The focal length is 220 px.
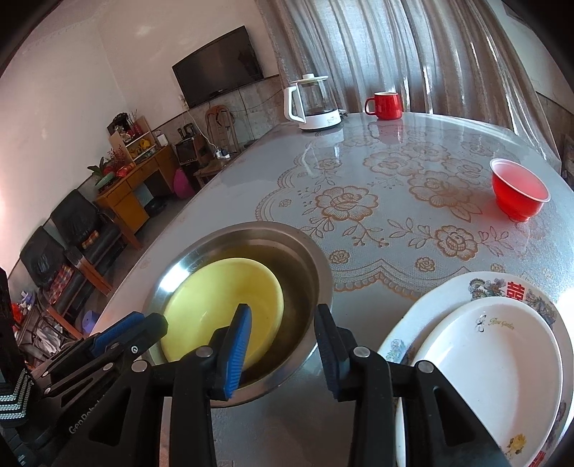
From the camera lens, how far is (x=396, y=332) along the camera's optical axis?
117mm

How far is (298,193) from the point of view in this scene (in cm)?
34.7

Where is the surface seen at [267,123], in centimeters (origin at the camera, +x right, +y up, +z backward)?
(-14.2, 125.6, -191.0)

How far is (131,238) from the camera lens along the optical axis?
2118mm

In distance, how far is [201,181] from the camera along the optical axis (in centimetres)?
207.4

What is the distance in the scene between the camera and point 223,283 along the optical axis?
0.21m

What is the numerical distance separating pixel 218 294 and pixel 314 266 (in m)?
0.10

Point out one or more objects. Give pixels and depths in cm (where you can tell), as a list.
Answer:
- patterned plate (502, 287)
- red plastic bowl (518, 194)
- yellow bowl (215, 302): 21.0 cm
- red mug (386, 106): 51.5 cm
- lace-patterned tabletop (359, 205)
- white plate (495, 359)

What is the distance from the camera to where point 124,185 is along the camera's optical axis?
1.98 m

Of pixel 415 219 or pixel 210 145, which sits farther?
pixel 210 145

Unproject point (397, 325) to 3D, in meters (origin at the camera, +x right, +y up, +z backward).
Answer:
(0.073, -0.047, -0.120)

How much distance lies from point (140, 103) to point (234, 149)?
5.647 feet

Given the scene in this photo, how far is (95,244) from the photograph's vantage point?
1.72 metres

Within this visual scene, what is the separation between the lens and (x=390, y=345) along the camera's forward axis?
4.48 inches

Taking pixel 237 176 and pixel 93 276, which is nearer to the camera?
pixel 237 176

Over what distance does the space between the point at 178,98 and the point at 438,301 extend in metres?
2.85

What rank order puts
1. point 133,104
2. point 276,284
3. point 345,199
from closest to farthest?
point 276,284 → point 345,199 → point 133,104

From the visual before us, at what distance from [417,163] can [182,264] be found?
408 mm
